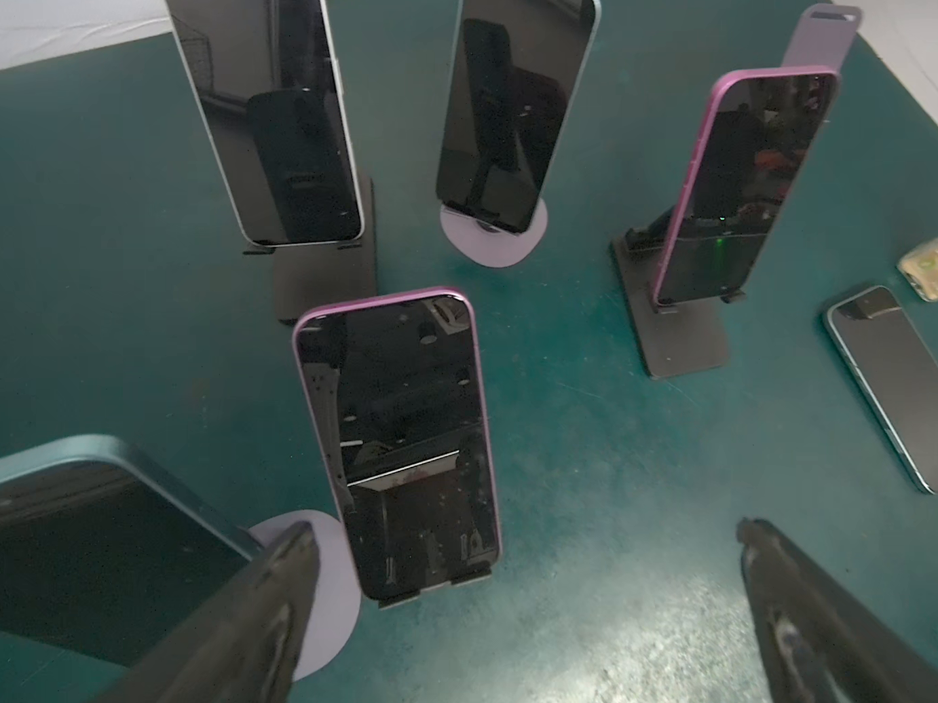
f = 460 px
The purple phone seen at x=398, y=444 stays put; if you carried the teal phone seen at x=61, y=556 there, would you move it right or left across the image?
right
If the purple phone seen at x=398, y=444 were slid to the teal phone seen at x=61, y=556, which way would it move in the image, down or up?
down
If the gripper were moved 20 millimetres forward, would its fingertips stop short of the teal phone seen at x=61, y=556? Return a boolean.
true
